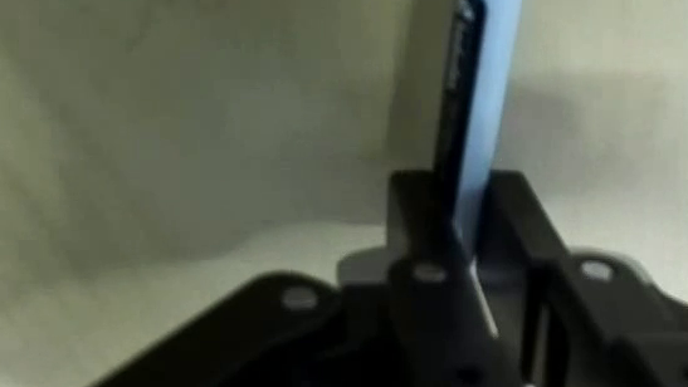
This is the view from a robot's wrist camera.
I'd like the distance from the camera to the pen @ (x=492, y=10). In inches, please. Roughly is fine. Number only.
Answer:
6
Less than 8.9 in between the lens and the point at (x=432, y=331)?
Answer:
yes
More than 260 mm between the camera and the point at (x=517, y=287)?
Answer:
no
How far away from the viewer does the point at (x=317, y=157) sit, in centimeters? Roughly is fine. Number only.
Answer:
18
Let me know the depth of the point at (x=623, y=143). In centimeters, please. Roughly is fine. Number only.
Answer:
18
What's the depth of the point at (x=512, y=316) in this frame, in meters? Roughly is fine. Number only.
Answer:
0.15
